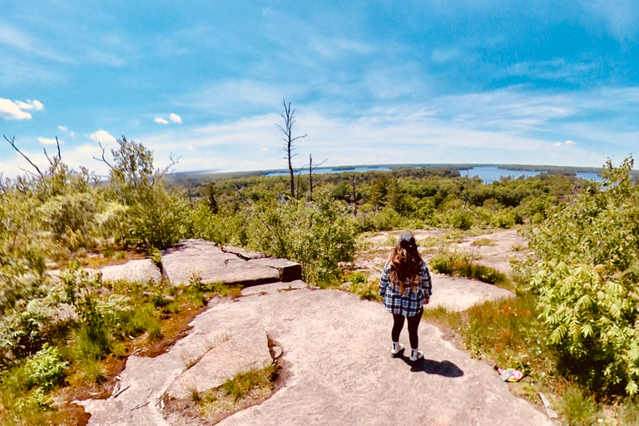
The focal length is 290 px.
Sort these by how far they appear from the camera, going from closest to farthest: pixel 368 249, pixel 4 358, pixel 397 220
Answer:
pixel 4 358 → pixel 368 249 → pixel 397 220

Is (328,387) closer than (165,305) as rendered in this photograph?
Yes

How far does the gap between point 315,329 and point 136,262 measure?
23.8 feet

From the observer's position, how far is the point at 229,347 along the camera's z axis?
4980mm

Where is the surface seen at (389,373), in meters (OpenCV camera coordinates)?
(1.03, 2.37, 4.31)

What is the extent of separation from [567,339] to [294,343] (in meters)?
4.08

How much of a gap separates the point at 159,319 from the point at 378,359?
4.68 meters

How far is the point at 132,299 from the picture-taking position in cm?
670

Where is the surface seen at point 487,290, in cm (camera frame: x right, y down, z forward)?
(429, 199, 750)

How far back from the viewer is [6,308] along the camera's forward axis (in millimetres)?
4055

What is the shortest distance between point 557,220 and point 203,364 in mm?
8426

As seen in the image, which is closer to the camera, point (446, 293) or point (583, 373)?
point (583, 373)

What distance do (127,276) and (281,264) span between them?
14.6 feet

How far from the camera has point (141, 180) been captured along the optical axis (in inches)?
377

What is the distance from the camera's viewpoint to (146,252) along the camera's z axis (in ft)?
37.0

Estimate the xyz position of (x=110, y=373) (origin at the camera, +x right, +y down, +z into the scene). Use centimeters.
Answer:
(-324, 250, 454)

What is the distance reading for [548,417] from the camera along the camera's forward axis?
135 inches

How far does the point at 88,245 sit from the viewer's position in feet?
15.5

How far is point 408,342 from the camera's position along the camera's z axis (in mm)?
5090

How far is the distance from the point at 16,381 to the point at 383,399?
16.9ft

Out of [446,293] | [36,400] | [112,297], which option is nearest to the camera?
[36,400]

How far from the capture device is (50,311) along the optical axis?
5.03m

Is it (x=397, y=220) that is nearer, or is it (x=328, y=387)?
(x=328, y=387)
